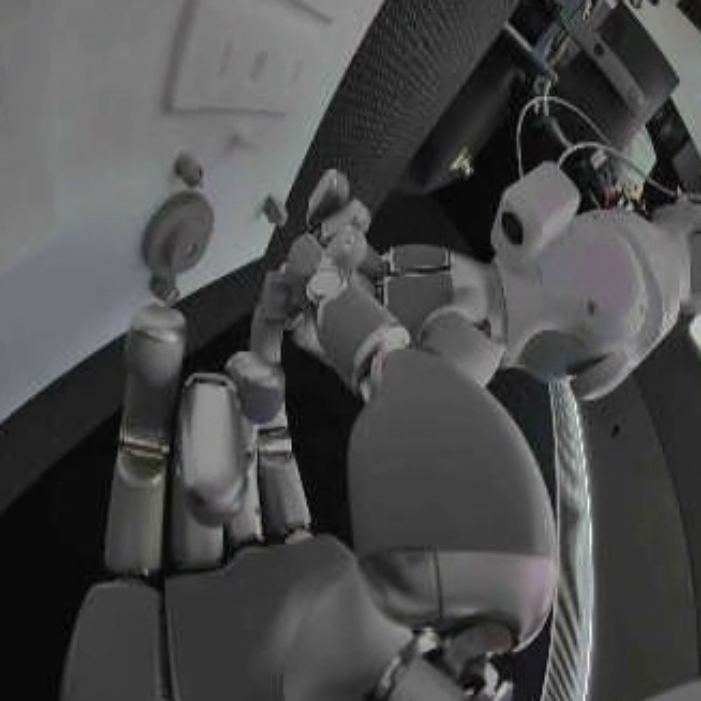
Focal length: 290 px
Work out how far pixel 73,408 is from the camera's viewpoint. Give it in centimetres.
18.8 cm

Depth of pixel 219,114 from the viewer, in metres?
0.149 m

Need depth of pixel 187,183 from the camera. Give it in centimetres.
15.1 cm

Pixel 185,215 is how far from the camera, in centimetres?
16.8 cm

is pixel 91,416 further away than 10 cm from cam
yes

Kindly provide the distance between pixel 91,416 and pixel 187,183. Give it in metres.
0.236 m

